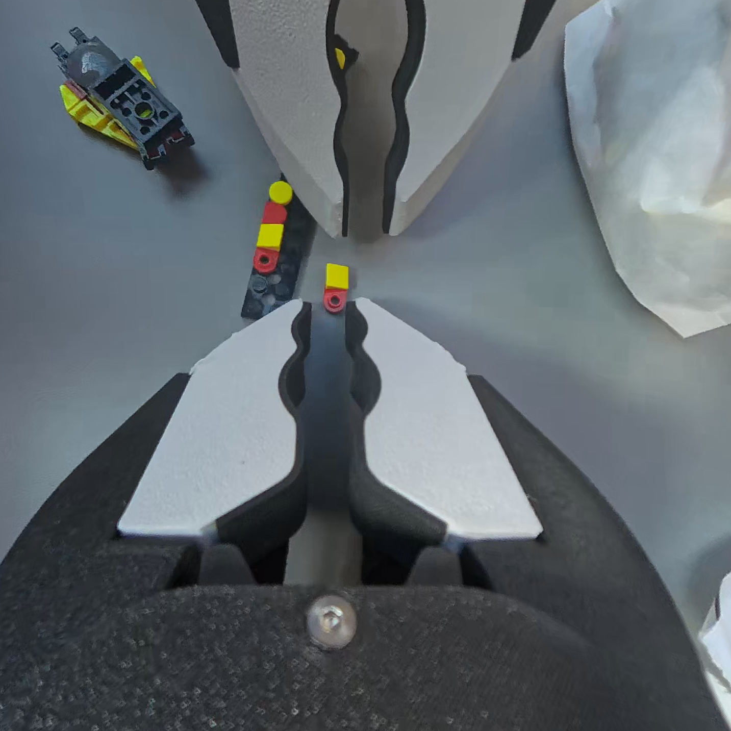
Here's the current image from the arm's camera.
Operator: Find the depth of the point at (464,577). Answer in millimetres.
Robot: The point at (464,577) sits about 67 millimetres away.
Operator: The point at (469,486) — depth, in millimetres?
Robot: About 74 millimetres from the camera.
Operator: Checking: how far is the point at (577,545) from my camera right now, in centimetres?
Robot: That's 6.7 centimetres.
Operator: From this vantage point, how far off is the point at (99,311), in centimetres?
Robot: It's 13.1 centimetres away.
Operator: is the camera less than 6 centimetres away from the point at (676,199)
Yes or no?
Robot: No.
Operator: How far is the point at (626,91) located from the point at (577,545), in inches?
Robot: They're about 6.1 inches apart.
